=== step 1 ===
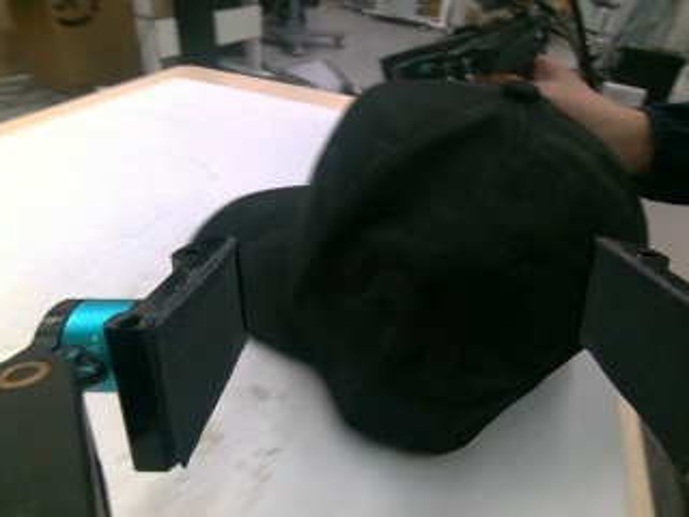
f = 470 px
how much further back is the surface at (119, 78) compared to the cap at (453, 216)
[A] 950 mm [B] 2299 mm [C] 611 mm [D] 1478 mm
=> B
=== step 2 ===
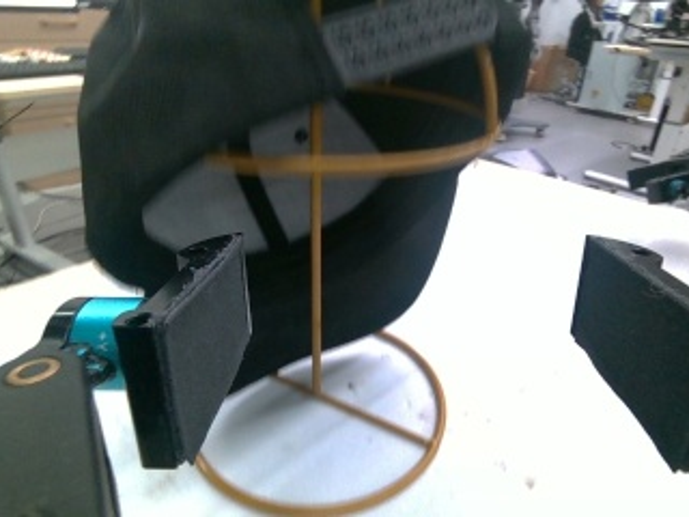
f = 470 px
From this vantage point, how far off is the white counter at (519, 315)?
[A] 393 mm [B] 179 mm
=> A
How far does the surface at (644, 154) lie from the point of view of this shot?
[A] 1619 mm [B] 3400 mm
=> B
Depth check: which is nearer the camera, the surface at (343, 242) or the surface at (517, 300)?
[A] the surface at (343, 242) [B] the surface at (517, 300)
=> A
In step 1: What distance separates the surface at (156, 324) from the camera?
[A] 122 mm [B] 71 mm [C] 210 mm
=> B
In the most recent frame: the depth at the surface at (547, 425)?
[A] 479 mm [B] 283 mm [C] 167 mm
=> B
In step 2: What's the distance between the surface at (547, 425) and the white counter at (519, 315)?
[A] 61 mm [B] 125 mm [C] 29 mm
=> B
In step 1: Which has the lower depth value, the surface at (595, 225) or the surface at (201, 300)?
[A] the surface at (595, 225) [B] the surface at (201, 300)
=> B
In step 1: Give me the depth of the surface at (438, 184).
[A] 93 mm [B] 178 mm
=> B
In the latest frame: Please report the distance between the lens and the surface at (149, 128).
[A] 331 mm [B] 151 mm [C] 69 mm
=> B
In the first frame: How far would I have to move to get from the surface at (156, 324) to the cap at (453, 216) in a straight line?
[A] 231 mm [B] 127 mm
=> B
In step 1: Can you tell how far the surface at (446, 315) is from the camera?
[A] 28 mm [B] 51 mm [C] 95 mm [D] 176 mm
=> D
